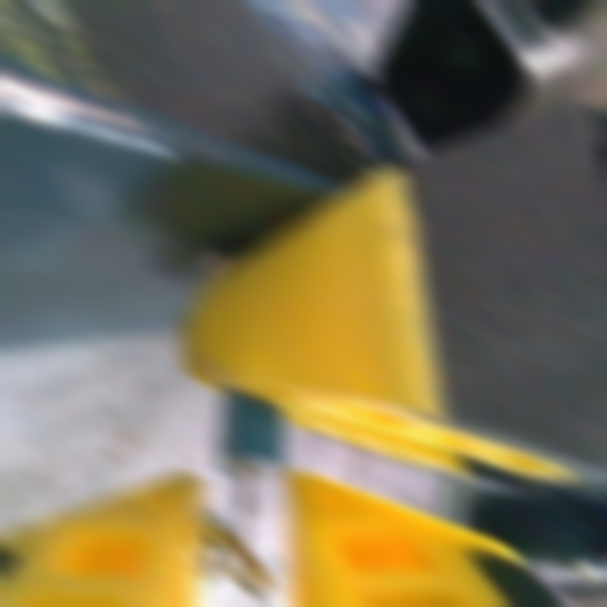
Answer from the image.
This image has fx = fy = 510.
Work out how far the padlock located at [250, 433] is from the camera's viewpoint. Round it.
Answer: Approximately 0.09 metres.
